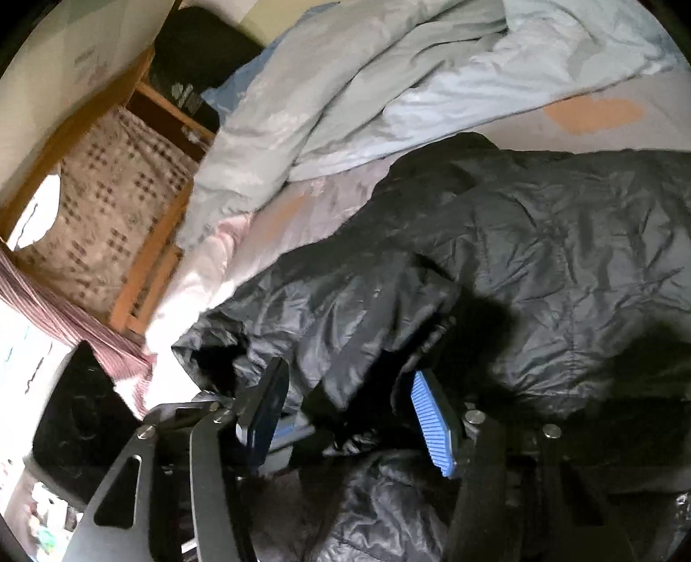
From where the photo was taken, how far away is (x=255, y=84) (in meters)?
0.56

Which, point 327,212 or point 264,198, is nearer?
point 327,212

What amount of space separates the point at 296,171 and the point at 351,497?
2.004 feet

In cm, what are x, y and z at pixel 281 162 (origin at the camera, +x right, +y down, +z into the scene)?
(-14.5, -27.1, 57.3)

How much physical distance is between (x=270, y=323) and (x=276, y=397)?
0.15 m

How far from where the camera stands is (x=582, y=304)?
0.10 metres

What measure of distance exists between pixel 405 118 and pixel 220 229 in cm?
58.7

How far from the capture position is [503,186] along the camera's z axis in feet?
0.51

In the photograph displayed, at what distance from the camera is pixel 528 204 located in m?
0.14

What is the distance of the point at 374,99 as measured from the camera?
1.338 ft

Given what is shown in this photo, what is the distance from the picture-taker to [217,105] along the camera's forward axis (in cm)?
84.6

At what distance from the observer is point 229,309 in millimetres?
283

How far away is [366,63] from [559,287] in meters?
0.49

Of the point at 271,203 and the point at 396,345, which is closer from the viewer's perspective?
the point at 396,345

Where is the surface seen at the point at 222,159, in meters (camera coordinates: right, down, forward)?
(-0.352, -0.348, 0.672)

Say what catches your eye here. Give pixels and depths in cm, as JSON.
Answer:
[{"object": "jacket", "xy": [549, 259], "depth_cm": 11.8}, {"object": "duvet", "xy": [371, 89], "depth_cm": 40.0}]

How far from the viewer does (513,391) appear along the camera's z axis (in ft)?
0.38

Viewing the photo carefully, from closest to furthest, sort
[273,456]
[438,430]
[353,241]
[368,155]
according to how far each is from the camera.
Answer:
[438,430]
[273,456]
[353,241]
[368,155]
